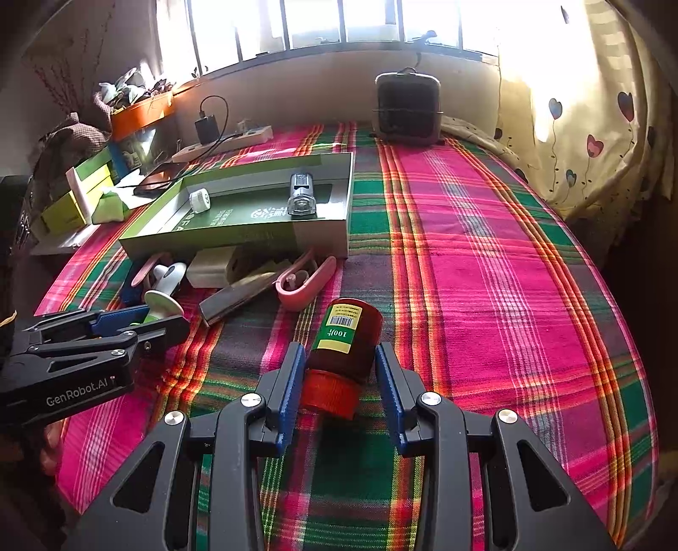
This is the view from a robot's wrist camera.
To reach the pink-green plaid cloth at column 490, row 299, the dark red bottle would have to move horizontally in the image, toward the right.
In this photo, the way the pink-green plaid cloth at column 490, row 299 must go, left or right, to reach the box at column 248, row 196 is left.
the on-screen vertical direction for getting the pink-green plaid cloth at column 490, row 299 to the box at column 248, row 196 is up
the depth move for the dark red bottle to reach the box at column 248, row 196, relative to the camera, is farther
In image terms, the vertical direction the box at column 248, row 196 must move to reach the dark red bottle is down.
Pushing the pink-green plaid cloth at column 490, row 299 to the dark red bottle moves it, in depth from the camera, closer
